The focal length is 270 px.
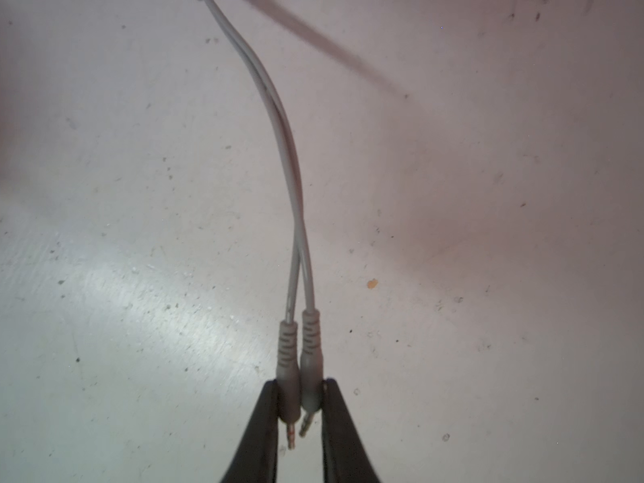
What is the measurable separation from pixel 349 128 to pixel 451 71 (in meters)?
0.07

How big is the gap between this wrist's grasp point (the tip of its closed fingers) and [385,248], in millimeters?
121

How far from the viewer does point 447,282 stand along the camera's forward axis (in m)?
0.20

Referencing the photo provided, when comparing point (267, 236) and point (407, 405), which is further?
point (407, 405)

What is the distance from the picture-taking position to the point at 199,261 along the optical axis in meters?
0.18

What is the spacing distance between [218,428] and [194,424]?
1.8 cm

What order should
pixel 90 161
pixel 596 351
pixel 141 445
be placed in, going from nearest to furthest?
pixel 90 161 < pixel 141 445 < pixel 596 351

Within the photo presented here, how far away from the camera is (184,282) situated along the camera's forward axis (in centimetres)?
18.3

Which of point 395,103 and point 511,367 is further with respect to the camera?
point 511,367

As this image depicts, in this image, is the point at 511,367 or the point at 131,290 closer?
the point at 131,290

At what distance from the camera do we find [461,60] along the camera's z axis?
18.5cm

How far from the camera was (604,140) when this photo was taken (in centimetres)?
20.0

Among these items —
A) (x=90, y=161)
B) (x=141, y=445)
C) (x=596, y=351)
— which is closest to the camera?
(x=90, y=161)

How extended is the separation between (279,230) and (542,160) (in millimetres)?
186

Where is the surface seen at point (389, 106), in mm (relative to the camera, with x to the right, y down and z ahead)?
(44, -84, 184)

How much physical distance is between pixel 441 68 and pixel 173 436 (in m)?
0.31

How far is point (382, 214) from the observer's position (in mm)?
191

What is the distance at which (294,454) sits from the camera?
0.671 feet

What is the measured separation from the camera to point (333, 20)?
0.572ft

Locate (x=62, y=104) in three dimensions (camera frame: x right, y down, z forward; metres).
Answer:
(-0.169, -0.084, 0.163)

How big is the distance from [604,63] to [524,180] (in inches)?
3.34

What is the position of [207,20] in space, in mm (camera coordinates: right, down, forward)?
(-74, -132, 167)

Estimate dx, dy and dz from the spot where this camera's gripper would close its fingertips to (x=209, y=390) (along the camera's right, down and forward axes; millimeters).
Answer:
(-74, 52, 99)

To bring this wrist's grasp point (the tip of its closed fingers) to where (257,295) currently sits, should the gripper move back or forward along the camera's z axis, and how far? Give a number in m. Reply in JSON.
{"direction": "forward", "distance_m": 0.095}

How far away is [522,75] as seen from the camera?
190 millimetres

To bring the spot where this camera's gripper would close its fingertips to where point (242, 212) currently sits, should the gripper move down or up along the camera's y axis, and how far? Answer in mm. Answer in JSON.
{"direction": "up", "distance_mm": 69}

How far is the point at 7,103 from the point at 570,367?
16.86 inches
